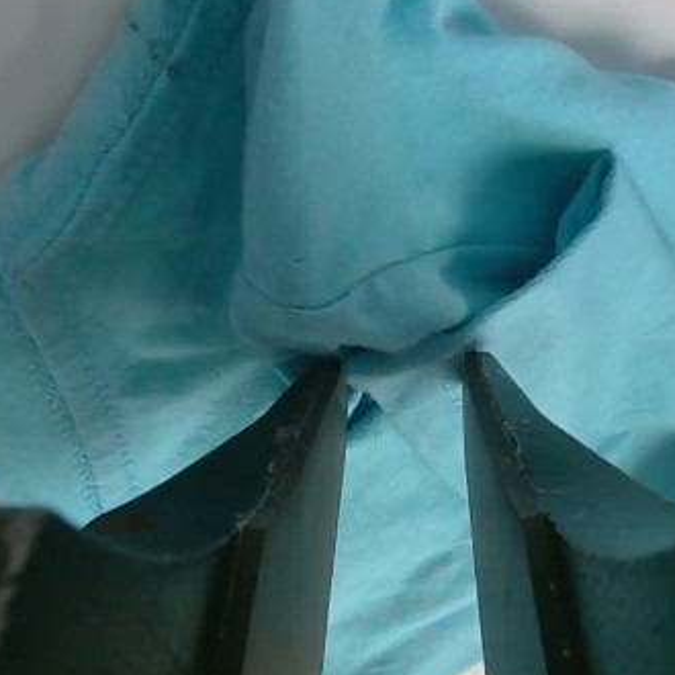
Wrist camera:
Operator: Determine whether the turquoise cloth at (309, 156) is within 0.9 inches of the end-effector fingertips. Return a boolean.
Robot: false
